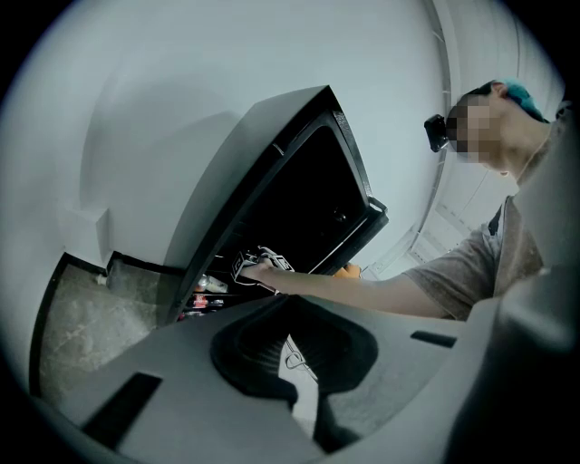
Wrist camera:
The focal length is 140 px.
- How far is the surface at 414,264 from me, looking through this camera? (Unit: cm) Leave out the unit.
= 452.9
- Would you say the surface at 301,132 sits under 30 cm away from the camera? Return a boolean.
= true
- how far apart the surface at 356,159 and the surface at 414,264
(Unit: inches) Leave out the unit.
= 273.4
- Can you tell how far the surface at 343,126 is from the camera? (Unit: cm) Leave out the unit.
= 16.4
